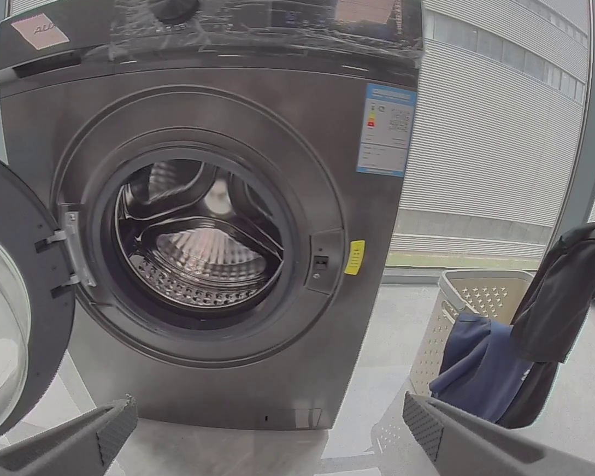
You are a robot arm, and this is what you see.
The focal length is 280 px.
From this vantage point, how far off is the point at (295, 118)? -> Estimated at 32.8 centimeters.
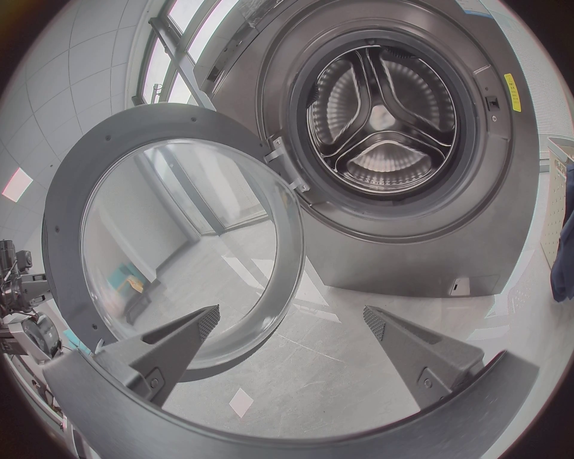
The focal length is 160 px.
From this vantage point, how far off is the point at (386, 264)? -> Estimated at 34.1 centimeters.
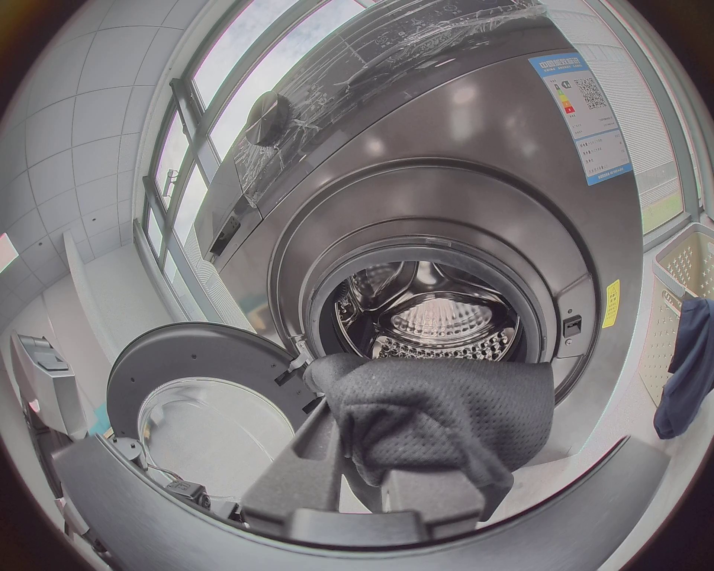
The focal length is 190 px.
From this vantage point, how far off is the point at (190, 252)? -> Estimated at 183.7 centimeters.
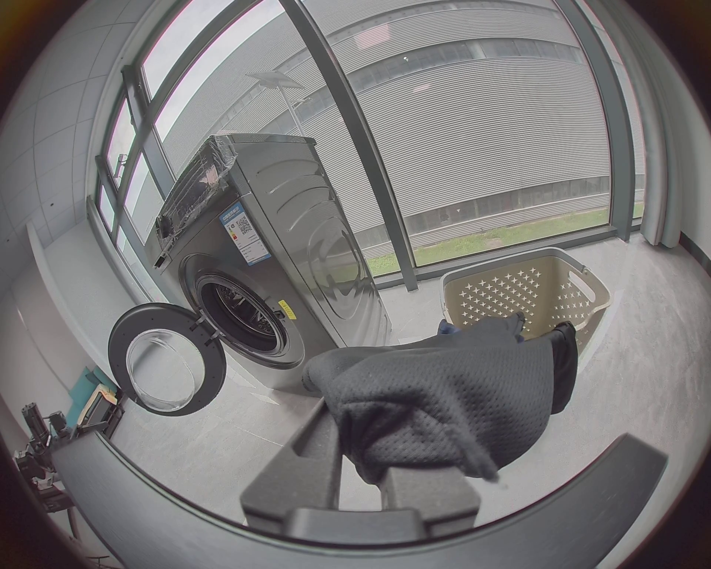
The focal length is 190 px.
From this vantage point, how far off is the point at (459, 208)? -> Estimated at 90.5 centimeters.
